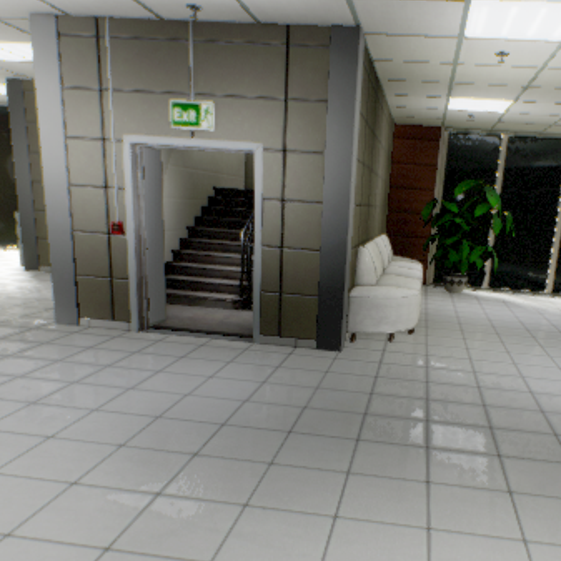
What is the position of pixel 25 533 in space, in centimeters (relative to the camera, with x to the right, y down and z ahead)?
(-120, 123, 263)

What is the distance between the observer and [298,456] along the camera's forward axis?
134 inches

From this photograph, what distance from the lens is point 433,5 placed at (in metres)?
4.73

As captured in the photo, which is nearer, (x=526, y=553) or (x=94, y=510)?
(x=526, y=553)

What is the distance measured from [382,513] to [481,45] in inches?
194

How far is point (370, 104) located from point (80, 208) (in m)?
3.69

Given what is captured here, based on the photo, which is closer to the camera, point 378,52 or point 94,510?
point 94,510

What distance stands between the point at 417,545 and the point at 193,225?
8125mm

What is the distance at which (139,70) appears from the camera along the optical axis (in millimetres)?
6193

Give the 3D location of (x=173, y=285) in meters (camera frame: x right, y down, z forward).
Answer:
(-1.56, 0.14, 8.62)

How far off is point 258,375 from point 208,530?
97.9 inches

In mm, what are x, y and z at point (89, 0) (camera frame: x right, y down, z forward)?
(-1712, -2552, 5751)

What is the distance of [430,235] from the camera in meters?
11.5

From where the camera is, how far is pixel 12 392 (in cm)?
455

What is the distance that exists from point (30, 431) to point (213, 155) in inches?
302

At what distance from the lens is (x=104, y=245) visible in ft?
21.6

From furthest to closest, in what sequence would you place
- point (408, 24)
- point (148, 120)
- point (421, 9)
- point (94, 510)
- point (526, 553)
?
point (148, 120) → point (408, 24) → point (421, 9) → point (94, 510) → point (526, 553)

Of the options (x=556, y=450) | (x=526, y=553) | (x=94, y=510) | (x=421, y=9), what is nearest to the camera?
(x=526, y=553)

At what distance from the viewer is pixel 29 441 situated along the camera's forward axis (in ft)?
11.9

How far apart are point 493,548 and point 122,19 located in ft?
19.8

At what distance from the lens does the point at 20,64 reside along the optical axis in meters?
9.16

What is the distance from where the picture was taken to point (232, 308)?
810 centimetres
